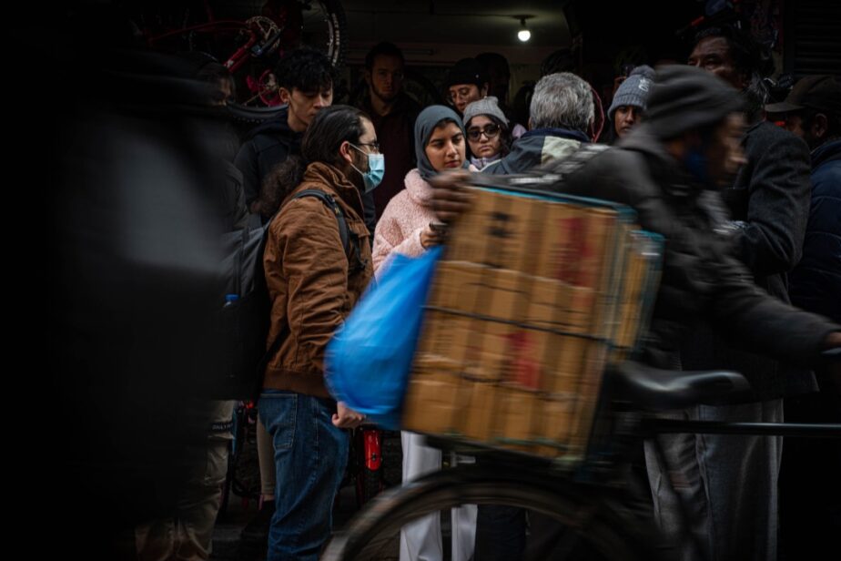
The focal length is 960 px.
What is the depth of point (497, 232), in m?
2.447
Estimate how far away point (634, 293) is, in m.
2.457
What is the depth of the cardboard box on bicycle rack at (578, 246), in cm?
242.8
